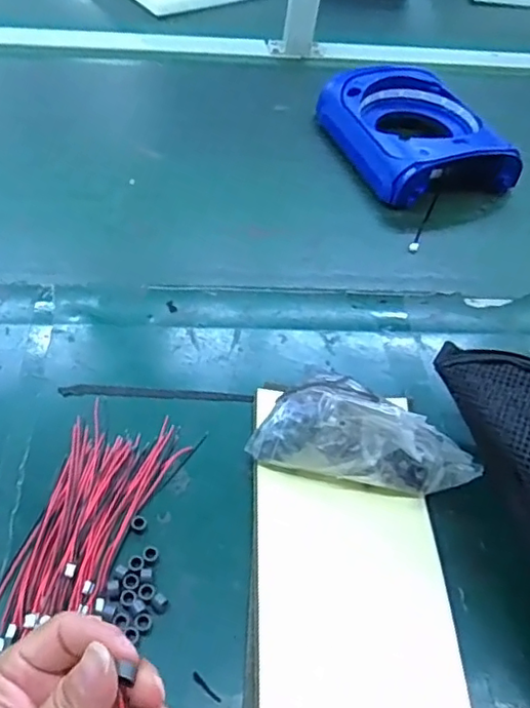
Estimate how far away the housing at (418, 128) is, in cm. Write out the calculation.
Edge pixels: (359, 67), (499, 194)
Actual span: about 22.8 cm
Span in pixels = sqrt((499 - 359)^2 + (194 - 67)^2) = 189 px
Focal length: about 620 px
Distance = focal length * actual span / span in pixels = 620 * 22.8 / 189 = 74.8 cm
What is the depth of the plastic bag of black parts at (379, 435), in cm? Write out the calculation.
Edge pixels: (256, 427), (483, 473)
Actual span: about 16.7 cm
Span in pixels = sqrt((483 - 256)^2 + (473 - 427)^2) = 232 px
Distance = focal length * actual span / span in pixels = 620 * 16.7 / 232 = 44.6 cm
